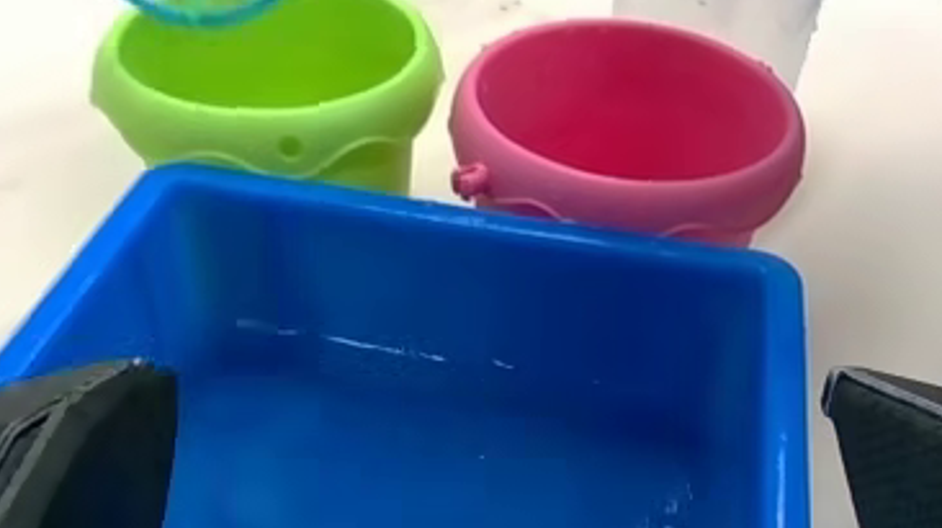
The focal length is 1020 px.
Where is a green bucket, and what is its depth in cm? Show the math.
Position in the image: (245, 114)
Endpoints: (98, 52), (436, 93)
Span in pixels = √((436 − 98)² + (93 − 52)²) = 340 px
Real span ≈ 10.2 cm
Distance from the camera = focal length × real span ÷ span in pixels = 1020 × 10.2 ÷ 340 = 30.6 cm
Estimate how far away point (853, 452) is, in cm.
9.6
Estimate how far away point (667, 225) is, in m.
0.27
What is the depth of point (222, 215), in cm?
28.1
